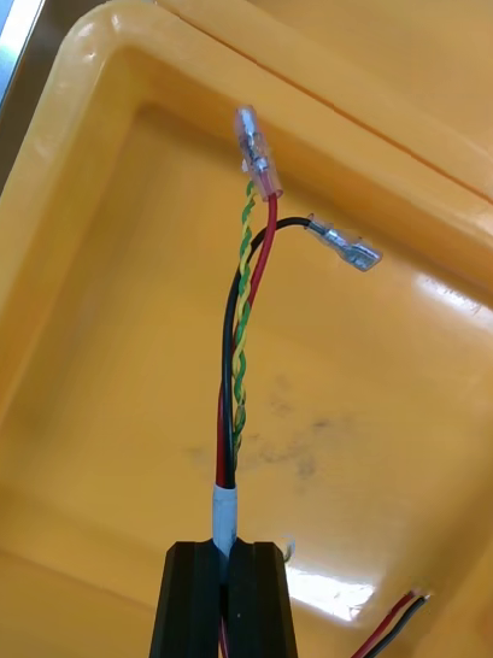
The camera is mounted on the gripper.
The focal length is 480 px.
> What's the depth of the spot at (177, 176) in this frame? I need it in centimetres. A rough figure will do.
23 cm
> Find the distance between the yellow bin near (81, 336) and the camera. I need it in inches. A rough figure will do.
10 in
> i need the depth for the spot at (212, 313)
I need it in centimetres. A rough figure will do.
25 cm
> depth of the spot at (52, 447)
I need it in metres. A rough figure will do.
0.26 m
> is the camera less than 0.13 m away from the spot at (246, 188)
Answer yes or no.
No
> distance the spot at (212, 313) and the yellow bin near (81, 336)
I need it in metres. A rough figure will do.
0.07 m
